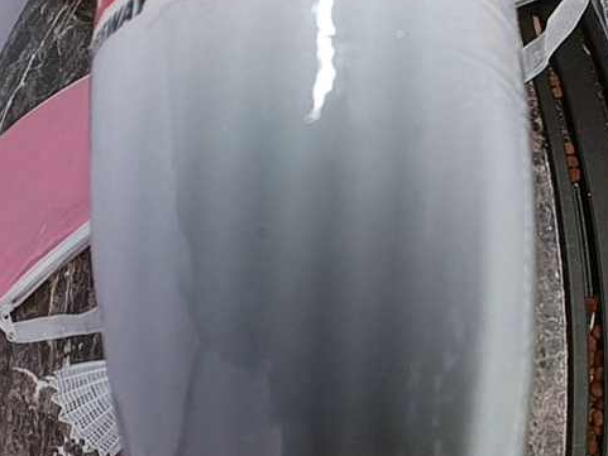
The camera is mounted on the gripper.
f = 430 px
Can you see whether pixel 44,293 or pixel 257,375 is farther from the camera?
pixel 44,293
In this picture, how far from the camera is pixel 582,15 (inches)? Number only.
8.8
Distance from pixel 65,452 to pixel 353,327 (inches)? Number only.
12.8
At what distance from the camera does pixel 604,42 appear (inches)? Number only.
8.4
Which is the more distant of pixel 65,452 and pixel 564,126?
pixel 65,452
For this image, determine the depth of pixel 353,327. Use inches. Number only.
2.0
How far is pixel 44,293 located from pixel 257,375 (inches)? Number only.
13.6
